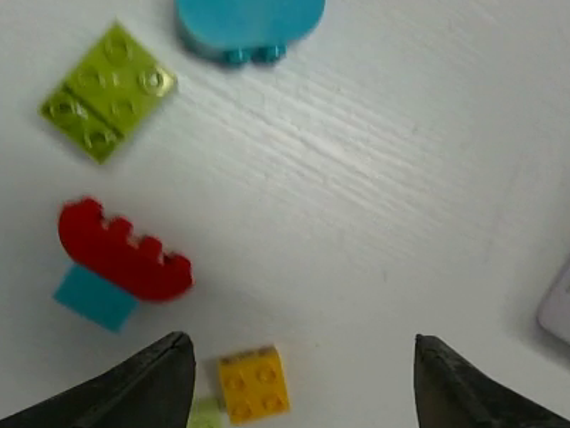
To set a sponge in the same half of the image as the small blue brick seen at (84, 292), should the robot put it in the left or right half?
left
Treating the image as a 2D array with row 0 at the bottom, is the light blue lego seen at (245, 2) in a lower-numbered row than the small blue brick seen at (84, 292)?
no
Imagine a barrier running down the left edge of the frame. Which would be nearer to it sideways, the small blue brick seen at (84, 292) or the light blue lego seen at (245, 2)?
the small blue brick
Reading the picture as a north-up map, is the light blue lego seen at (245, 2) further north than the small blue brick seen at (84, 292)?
yes
